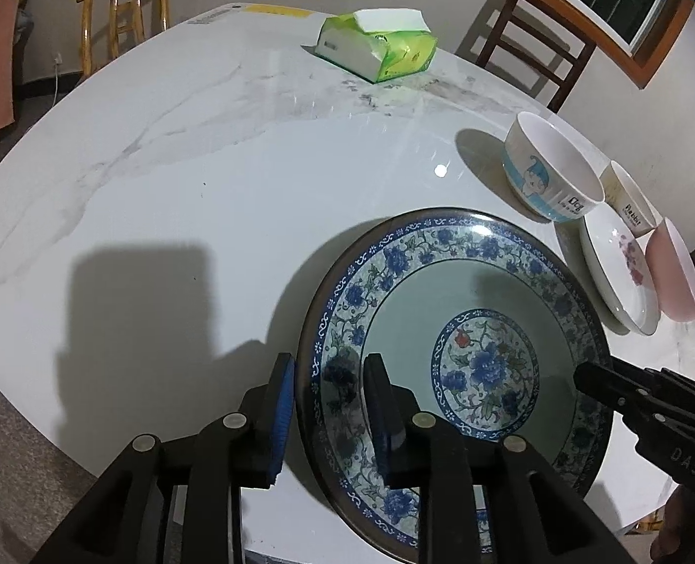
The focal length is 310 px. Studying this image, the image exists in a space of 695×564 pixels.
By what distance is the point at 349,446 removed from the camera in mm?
113

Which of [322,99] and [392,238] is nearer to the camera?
[392,238]

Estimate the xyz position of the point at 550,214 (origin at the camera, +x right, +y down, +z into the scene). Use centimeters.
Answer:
(18.3, -6.1, 22.8)

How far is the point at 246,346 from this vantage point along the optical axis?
0.144m

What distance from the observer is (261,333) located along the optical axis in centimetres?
14.9

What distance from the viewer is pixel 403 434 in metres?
0.074

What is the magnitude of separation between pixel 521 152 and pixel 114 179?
0.321 meters

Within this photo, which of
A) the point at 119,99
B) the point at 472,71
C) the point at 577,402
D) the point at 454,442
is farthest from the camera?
the point at 472,71

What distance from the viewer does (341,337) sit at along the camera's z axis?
0.134m

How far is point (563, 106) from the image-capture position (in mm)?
855

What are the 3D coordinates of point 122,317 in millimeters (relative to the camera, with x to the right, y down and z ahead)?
(-121, 19, 132)

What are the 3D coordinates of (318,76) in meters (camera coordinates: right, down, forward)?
(-0.028, -0.222, 0.277)

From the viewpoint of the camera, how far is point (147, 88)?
0.223 meters

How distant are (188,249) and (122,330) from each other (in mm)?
60

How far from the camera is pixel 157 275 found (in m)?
0.147

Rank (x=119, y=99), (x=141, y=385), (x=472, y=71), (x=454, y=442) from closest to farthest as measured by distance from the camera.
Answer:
1. (x=454, y=442)
2. (x=141, y=385)
3. (x=119, y=99)
4. (x=472, y=71)

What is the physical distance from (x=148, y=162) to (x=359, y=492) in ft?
0.802

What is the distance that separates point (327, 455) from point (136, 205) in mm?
186

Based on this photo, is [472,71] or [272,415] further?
[472,71]

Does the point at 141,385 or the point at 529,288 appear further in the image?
the point at 529,288

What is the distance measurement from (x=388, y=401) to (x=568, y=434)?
149 mm

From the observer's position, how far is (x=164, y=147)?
0.622 ft

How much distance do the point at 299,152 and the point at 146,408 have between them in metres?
0.195
